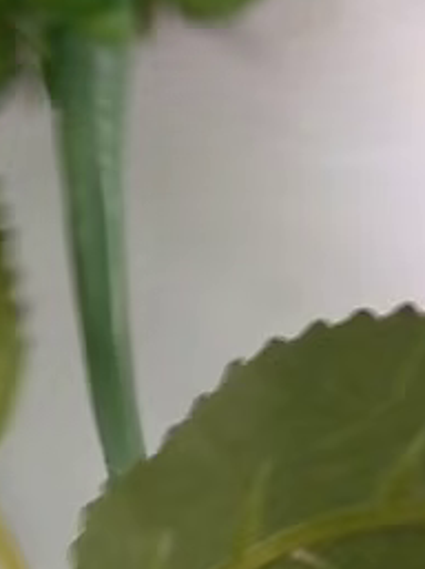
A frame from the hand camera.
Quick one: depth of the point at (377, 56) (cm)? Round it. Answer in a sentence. The point at (377, 56) lies at roughly 12 cm from the camera.
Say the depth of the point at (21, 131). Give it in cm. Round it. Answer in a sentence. Relative to the camera, the point at (21, 131) sits at a depth of 11 cm.
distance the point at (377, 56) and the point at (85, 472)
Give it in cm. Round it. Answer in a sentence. The straight-line distance between the point at (377, 56) and the point at (85, 472) is 7 cm.
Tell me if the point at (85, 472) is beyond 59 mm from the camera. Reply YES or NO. YES
